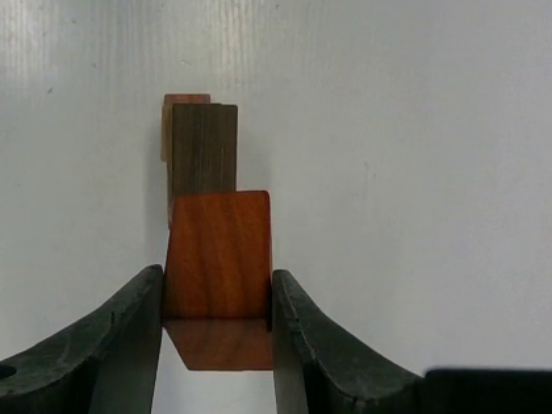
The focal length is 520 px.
Quick check: how far is the surface at (352, 272) from the surface at (367, 134)? Measure in meters. Just the number. Answer: 0.101
the depth at the reddish-brown block at (220, 245)? Measure in meters. Just the number. Answer: 0.144
Which of the surface at (76, 13) and the surface at (352, 272) is at the greater distance from the camera? Answer: surface at (352, 272)
